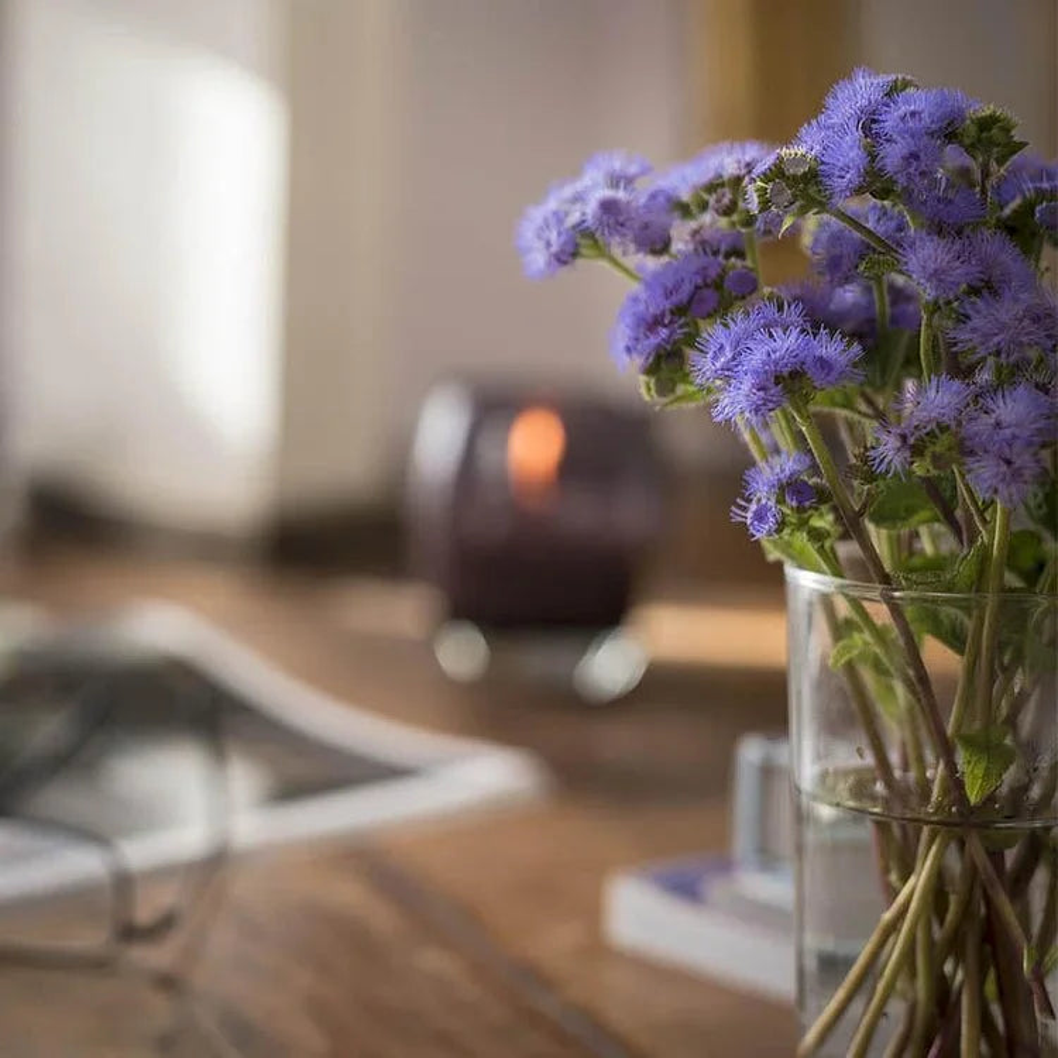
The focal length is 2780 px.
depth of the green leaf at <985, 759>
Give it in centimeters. 83.0
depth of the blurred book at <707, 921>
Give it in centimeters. 112.2
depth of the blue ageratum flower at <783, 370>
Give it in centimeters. 79.9
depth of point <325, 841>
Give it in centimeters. 132.5
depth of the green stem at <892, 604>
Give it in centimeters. 84.2
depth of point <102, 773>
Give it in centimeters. 148.6
